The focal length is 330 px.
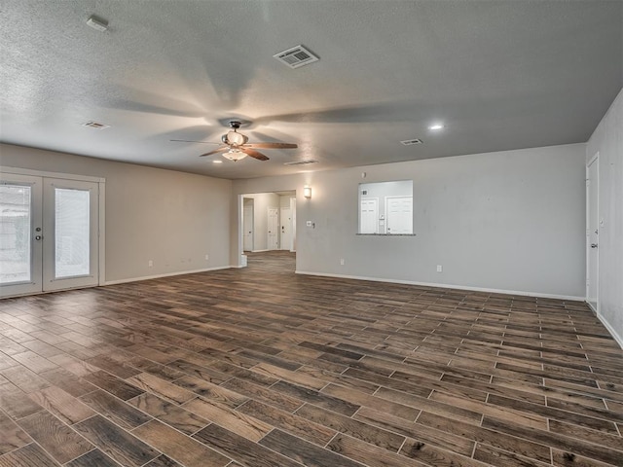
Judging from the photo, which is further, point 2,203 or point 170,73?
point 2,203

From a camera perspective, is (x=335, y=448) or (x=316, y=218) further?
(x=316, y=218)

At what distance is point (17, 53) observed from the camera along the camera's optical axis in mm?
2586

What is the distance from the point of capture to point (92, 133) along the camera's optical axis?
15.7ft

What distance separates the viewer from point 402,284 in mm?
6793

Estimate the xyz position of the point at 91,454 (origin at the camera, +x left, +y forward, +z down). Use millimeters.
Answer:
(1133, 1713, 1138)

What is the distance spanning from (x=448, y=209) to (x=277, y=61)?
4825 mm

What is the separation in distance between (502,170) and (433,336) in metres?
3.81

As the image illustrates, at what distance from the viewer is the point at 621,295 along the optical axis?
10.8 ft

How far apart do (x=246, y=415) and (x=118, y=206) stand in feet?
20.4

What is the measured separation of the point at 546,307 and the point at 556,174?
2.23 metres

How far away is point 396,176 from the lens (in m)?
7.02

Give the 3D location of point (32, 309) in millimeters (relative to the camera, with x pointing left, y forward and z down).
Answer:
(3948, 4719, 1082)

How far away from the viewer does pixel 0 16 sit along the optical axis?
83.4 inches

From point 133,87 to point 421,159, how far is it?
5172 mm

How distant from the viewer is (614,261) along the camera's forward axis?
3.53m

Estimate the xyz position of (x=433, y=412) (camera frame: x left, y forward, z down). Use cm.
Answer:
(-77, 211, 113)

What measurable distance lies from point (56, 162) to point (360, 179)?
19.2 feet

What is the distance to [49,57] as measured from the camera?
266 centimetres

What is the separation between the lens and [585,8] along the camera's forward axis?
6.76 feet

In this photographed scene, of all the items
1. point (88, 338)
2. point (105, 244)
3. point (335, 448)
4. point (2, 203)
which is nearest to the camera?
point (335, 448)

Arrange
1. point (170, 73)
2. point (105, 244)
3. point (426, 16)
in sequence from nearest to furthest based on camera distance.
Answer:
point (426, 16)
point (170, 73)
point (105, 244)
